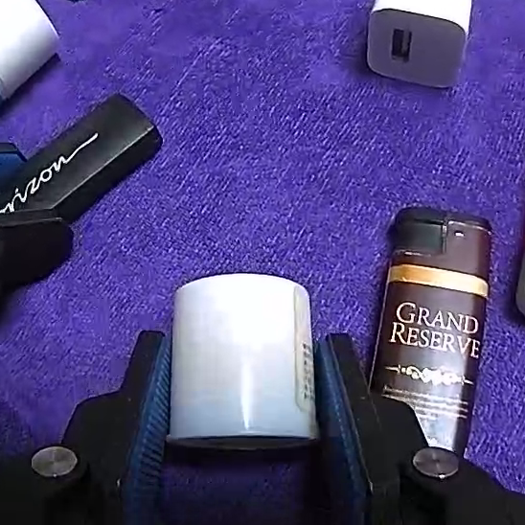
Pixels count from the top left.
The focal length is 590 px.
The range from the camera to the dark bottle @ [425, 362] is 11.3 centimetres.
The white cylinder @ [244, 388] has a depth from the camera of 9.9 centimetres.
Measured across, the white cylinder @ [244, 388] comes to 2.6 centimetres.
